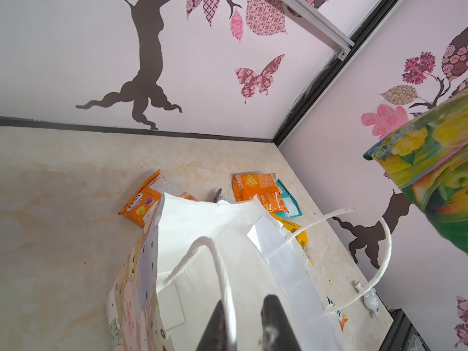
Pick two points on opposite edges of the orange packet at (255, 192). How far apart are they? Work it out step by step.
Physical size ≈ 13.4 cm
Edge pixels: (234, 193), (280, 192)
Size in the image = √((280 − 234)² + (193 − 192)²) = 46 px
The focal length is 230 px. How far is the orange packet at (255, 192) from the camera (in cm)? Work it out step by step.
Distance from the camera = focal length × physical size / size in the image = 230 × 13.4 / 46 = 67.0 cm
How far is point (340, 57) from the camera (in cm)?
82.7
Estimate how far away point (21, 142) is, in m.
0.427
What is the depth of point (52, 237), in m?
0.368
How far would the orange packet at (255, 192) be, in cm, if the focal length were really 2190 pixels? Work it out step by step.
Distance from the camera = focal length × physical size / size in the image = 2190 × 13.4 / 46 = 638.0 cm
